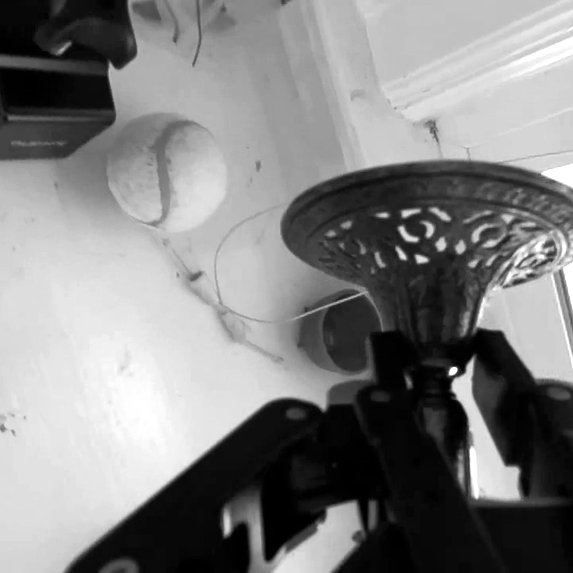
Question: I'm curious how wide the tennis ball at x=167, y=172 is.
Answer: Approximately 6.5 cm

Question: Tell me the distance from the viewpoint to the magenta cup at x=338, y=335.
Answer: Approximately 42.4 cm

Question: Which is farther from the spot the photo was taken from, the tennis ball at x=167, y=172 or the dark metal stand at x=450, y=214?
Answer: The tennis ball

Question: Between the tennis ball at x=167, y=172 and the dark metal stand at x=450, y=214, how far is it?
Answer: Approximately 19.8 cm

